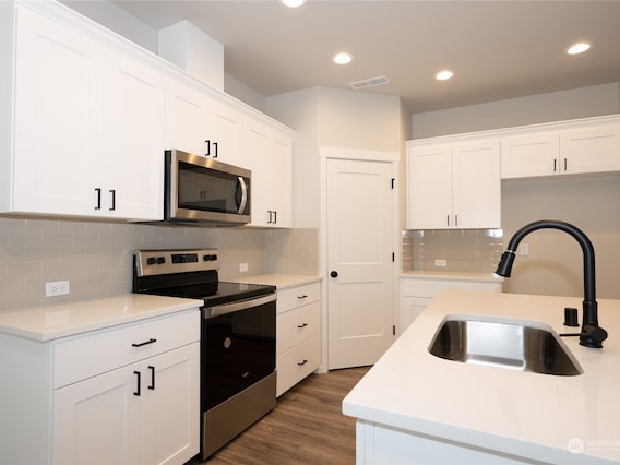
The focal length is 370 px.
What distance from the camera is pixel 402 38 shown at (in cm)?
280

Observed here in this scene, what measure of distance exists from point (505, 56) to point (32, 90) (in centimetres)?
326

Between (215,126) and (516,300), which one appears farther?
(215,126)

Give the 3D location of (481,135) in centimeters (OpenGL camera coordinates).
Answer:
(171, 96, -378)

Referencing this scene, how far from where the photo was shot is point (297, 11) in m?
2.43

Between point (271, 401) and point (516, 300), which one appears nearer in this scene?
point (516, 300)

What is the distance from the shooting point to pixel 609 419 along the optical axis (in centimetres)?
72

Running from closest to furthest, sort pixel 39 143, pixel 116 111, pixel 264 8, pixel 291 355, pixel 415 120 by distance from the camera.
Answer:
pixel 39 143, pixel 116 111, pixel 264 8, pixel 291 355, pixel 415 120

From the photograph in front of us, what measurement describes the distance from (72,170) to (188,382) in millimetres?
1197

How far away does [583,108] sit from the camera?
3754 millimetres

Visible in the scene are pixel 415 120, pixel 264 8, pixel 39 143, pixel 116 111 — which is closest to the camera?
pixel 39 143

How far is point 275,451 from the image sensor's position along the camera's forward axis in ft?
7.21

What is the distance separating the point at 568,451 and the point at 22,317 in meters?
1.93

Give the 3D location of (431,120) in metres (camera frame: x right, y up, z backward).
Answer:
(1.43, 1.32, -4.45)

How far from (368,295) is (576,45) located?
8.69 ft

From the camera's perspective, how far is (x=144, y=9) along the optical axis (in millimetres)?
2343

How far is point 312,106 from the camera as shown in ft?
11.9

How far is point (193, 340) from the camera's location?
1.99m

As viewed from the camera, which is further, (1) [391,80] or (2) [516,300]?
(1) [391,80]

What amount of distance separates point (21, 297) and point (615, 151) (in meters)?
4.49

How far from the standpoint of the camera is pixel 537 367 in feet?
4.67

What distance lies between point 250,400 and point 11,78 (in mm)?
2117

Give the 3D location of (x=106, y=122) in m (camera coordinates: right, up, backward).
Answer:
(-1.02, 0.55, -1.84)
